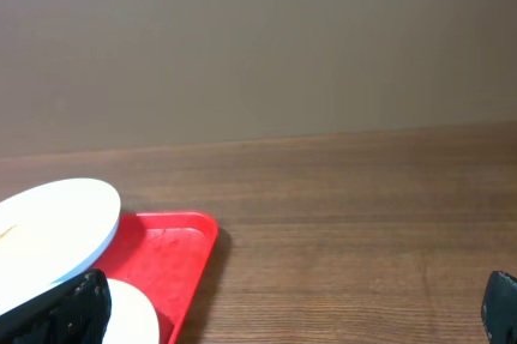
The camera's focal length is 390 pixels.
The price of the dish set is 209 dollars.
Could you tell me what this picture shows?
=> A wooden table against a plain wall holds a red tray and round white dishes on the left, with dark gripper fingers at the lower edges.
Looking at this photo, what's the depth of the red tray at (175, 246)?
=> 40.2 cm
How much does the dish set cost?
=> The dish set costs 209 dollars.
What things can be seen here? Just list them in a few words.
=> Red tray, white dishes, wooden table, wall, gripper fingers
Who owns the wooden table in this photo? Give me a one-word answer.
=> Unknown
